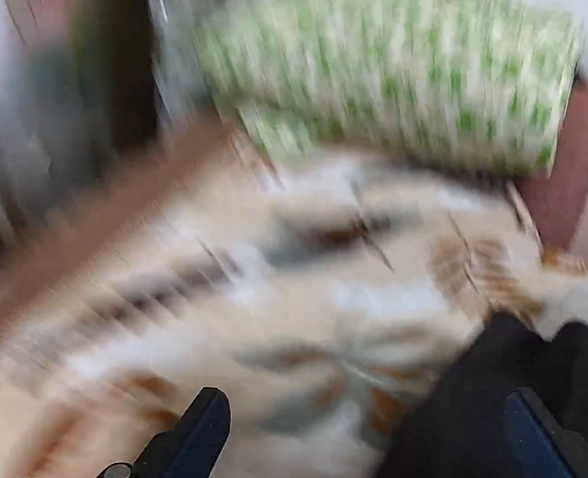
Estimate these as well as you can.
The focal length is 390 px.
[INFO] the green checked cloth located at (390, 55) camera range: 404 mm.
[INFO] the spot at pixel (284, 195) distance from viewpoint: 468 mm.
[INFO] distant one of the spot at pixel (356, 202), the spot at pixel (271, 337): The spot at pixel (356, 202).
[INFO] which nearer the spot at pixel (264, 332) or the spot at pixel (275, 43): The spot at pixel (264, 332).
